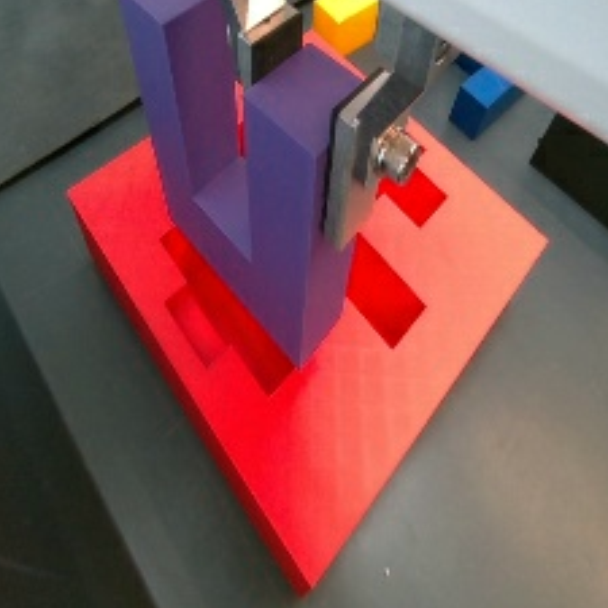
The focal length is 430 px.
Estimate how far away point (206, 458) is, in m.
0.260
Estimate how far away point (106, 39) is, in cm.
37.1
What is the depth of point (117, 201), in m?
0.274
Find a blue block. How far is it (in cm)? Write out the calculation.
Pixel: (485, 98)
Edge pixels: (464, 83), (499, 118)
Span in the image = sqrt((499 - 464)**2 + (118 - 83)**2) = 49 px
True span ~ 4.7 cm
Distance = focal length * true span / span in the image = 430 * 4.7 / 49 = 41.2 cm
